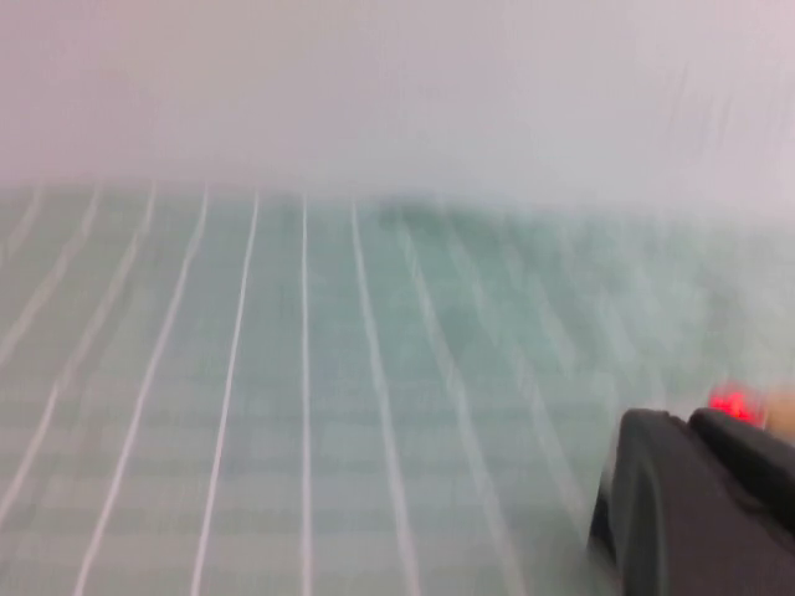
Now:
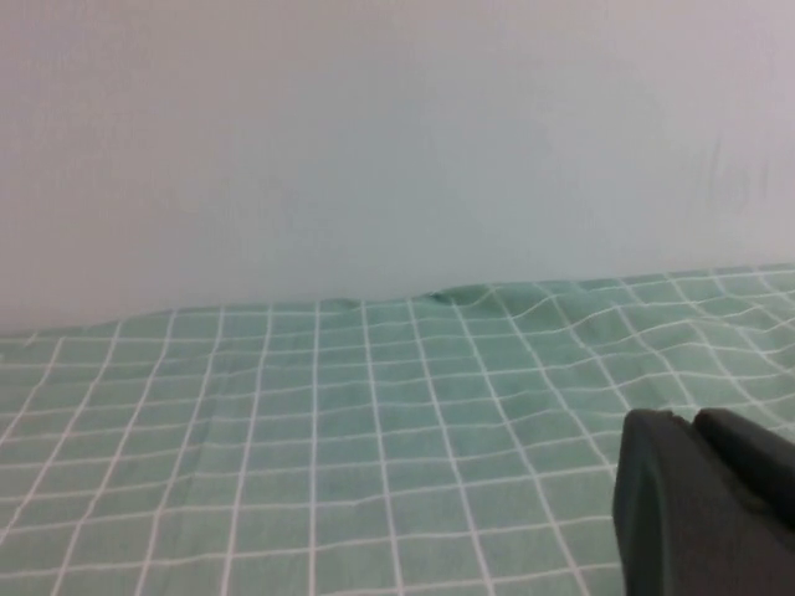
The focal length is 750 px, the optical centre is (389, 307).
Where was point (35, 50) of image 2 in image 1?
out of view
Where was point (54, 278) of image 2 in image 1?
out of view
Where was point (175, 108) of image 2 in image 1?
out of view
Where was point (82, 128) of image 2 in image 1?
out of view
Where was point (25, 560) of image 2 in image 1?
out of view
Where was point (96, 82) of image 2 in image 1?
out of view
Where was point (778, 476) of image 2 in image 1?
on the gripper
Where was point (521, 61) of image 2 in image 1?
out of view
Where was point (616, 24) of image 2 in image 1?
out of view
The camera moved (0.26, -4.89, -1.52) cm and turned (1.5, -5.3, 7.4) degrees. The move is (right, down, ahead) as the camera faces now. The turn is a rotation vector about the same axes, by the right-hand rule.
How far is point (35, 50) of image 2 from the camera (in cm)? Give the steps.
Same point in image 1: out of view, so can't triangulate
Depth by eye: about 62.9 cm
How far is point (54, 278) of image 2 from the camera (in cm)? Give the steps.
Same point in image 1: out of view, so can't triangulate
Depth by eye: about 73.4 cm
